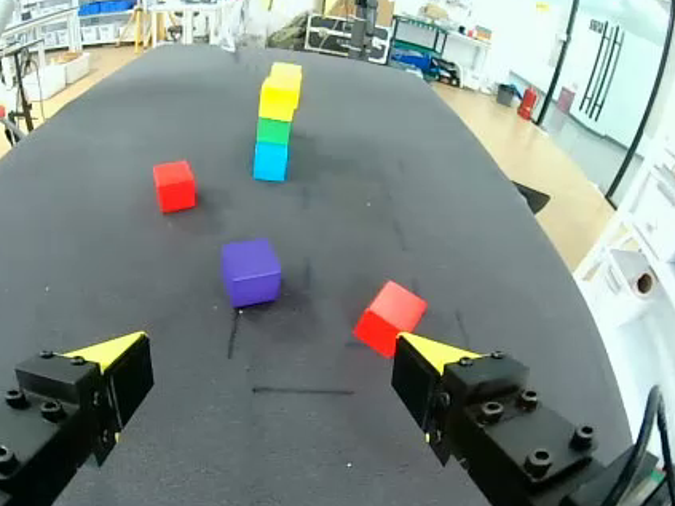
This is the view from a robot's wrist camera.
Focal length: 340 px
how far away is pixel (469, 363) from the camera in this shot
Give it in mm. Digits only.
81
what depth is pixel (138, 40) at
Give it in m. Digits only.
3.045
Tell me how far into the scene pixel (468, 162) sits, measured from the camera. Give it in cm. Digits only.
43.4
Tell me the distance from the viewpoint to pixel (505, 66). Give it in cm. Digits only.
384.5
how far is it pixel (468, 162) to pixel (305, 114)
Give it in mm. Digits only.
237
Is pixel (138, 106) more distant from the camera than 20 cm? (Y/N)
Y
